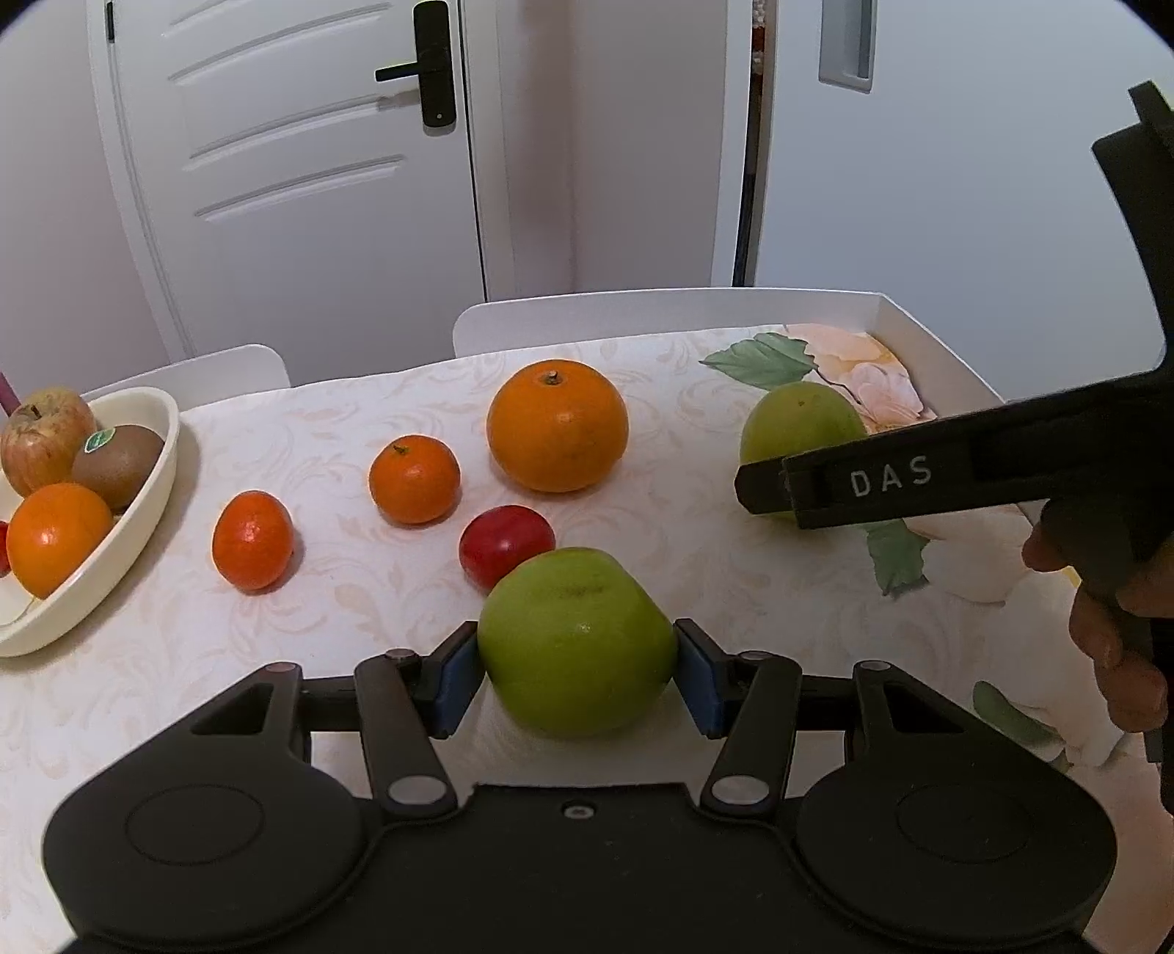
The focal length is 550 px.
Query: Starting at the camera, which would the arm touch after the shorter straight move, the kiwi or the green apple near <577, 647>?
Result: the green apple
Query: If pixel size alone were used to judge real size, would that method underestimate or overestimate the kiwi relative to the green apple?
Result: underestimate
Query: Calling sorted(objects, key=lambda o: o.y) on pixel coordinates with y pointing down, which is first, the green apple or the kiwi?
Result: the kiwi
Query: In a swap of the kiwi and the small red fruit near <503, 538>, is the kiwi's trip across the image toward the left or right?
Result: right
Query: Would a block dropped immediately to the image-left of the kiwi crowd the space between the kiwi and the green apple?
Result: no
